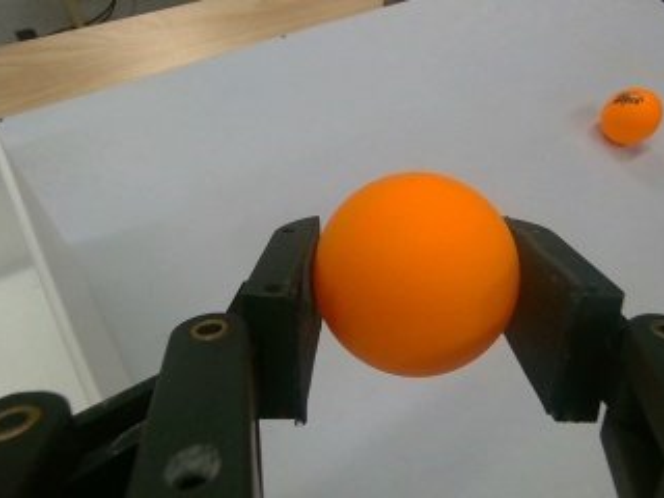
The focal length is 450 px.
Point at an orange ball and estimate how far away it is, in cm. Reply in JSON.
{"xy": [416, 258], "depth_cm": 8.1}
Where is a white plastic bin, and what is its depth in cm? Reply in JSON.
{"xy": [15, 337], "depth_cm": 21.0}
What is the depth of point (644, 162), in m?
0.339
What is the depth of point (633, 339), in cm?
6.9
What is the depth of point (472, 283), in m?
0.082
